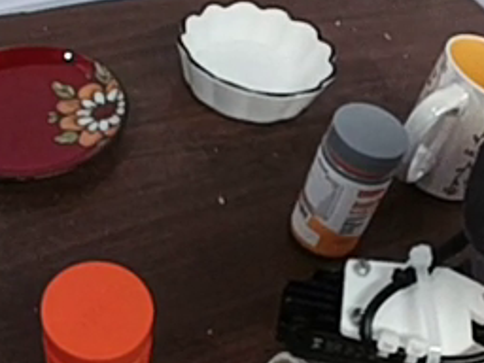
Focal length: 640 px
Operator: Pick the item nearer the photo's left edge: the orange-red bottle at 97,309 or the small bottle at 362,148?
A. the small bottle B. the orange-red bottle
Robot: B
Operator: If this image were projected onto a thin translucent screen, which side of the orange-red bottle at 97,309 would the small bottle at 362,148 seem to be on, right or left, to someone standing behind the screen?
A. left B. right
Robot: A
